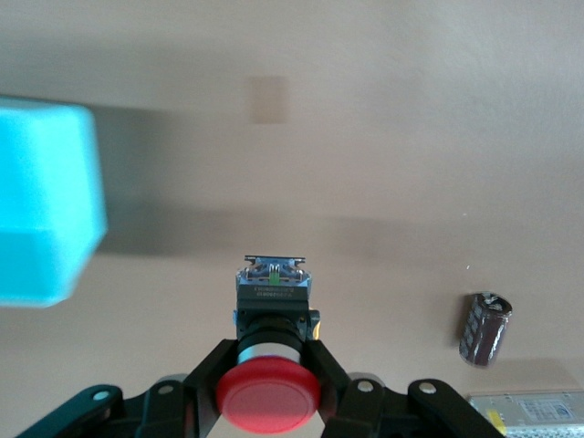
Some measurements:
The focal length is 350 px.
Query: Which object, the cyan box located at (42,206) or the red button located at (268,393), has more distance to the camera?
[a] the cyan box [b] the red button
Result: [a]
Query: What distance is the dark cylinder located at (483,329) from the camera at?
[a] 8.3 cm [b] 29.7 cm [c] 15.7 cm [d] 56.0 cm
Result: [b]
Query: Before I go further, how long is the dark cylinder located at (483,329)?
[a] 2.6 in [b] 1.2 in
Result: [a]
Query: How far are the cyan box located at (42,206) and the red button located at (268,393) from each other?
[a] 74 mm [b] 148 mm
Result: [b]
